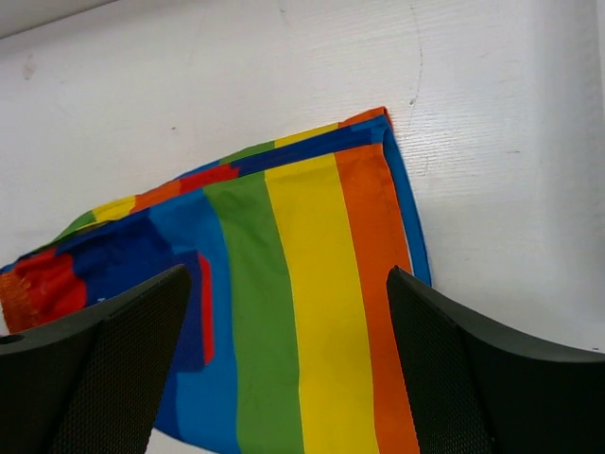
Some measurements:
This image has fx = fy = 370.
what is distance between the point at x=550, y=46 and the point at x=586, y=303
Options: 213 mm | 133 mm | 342 mm
=> 213 mm
From this vantage point, how far off is the point at x=586, y=303?
Options: 296 mm | 178 mm
=> 296 mm
please estimate depth for the point at x=550, y=46
Options: 301 mm | 599 mm
=> 301 mm
